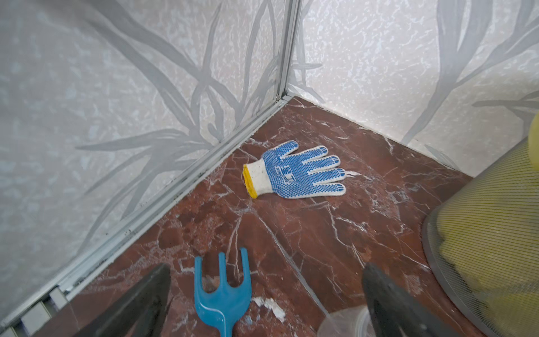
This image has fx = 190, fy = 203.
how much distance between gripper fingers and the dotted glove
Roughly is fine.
302 millimeters.
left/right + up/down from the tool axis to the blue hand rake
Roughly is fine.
57 millimeters to the left, 160 millimeters down.
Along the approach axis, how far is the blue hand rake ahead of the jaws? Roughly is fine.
72 millimeters.
